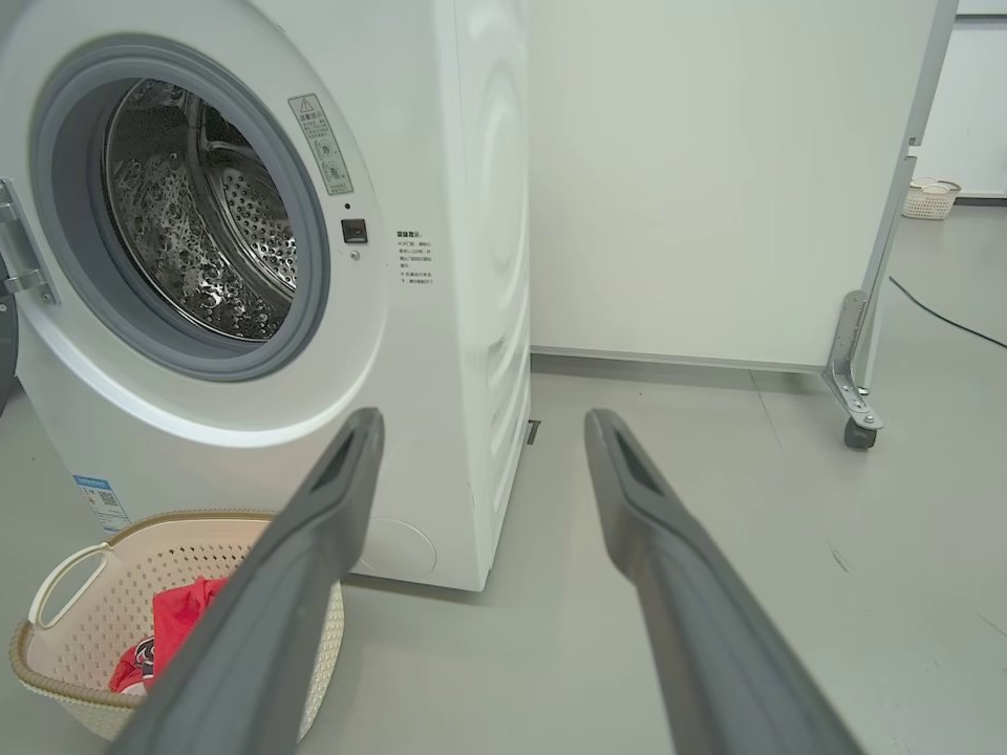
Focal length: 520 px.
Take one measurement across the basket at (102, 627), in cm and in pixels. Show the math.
Physical span ~ 23.5 cm
Endpoints: (52, 698), (186, 511)
Span in pixels = sqrt((186 - 52)**2 + (698 - 511)**2) = 230 px
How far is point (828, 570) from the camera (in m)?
0.680
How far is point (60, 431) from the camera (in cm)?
69.2
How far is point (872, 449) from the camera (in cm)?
89.7
